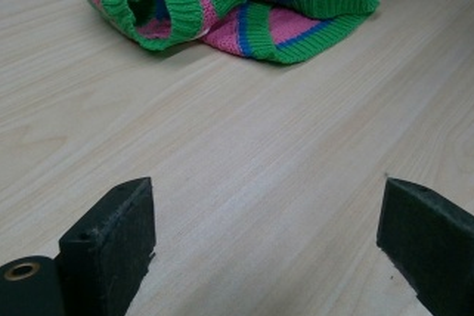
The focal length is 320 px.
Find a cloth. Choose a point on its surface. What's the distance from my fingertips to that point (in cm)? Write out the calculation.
Where the fingertips would meet: pixel (266, 198), depth ≈ 11.4 cm
Cloth: pixel (279, 31), depth ≈ 23.6 cm
Ahead = object depth − fingertip depth = 23.6 − 11.4 = 12.2 cm
Right of the fingertips ≈ 2.0 cm
Down from the fingertips ≈ -11.5 cm
Straight-line distance = √(ahead² + right² + down²) = √(12.2² + 2.0² + (-11.5)²) = 16.9 cm
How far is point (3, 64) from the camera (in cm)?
20.3
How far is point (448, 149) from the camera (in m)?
0.181
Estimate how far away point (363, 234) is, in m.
0.149
